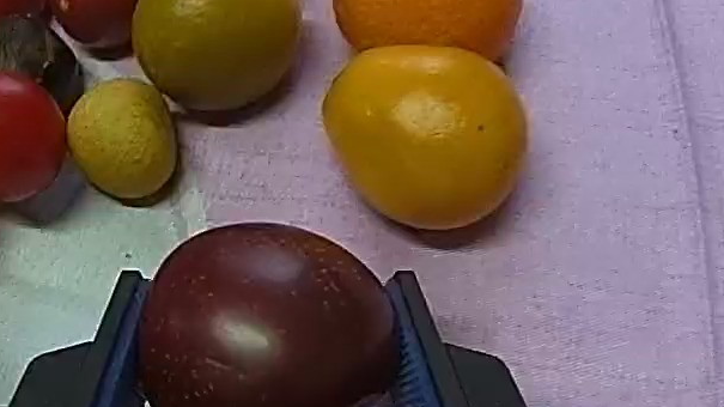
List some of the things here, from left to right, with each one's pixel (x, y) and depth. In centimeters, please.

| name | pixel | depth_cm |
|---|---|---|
| small yellow-green fruit | [122, 132] | 16.0 |
| yellow lemon | [431, 138] | 13.2 |

